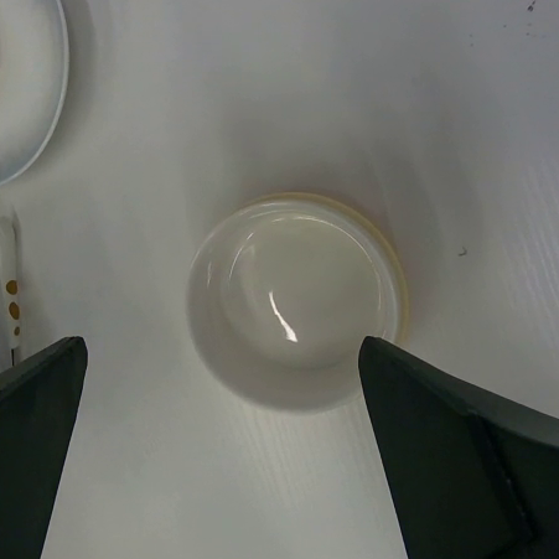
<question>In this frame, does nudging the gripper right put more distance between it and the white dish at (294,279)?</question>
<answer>no</answer>
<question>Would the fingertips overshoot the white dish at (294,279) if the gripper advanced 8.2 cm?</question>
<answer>no</answer>
